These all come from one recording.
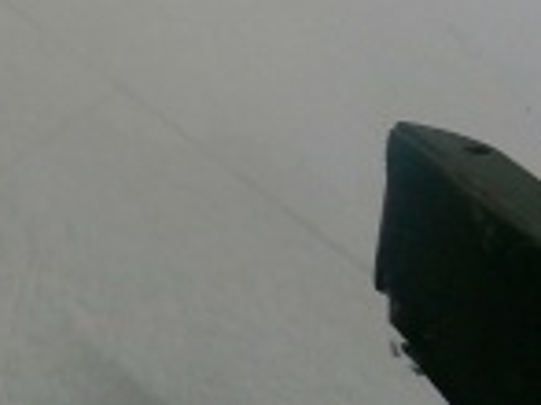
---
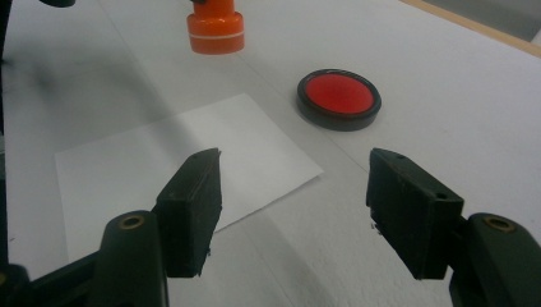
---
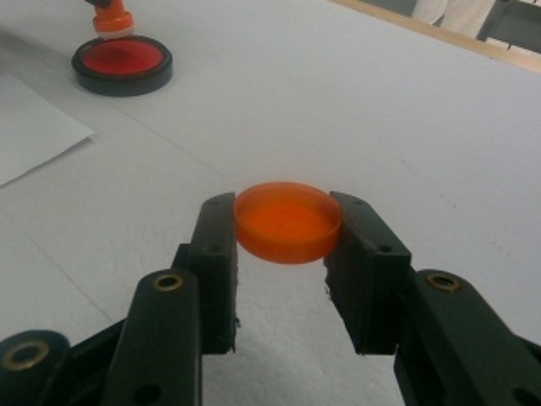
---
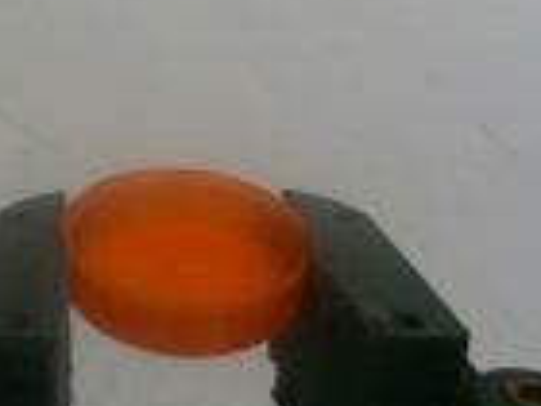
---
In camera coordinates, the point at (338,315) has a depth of 0.081 m.
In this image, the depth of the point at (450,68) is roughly 0.252 m.
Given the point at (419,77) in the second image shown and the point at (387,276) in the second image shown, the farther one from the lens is the point at (419,77) in the second image shown.
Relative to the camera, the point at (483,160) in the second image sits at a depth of 0.201 m.
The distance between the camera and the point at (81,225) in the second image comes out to 0.152 m.
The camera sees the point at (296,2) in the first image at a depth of 0.226 m.
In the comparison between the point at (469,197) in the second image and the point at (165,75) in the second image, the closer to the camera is the point at (469,197) in the second image.
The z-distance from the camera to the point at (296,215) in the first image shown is 0.180 m.
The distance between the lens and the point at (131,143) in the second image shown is 0.195 m.
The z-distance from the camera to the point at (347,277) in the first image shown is 0.173 m.
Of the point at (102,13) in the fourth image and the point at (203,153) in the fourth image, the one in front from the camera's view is the point at (203,153) in the fourth image.
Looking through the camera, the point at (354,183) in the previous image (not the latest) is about 0.211 m away.
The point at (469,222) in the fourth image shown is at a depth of 0.209 m.
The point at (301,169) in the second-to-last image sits 0.213 m from the camera.
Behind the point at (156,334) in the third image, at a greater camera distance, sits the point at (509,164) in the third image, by 0.188 m.
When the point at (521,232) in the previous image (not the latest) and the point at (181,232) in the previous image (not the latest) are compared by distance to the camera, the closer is the point at (181,232) in the previous image (not the latest).
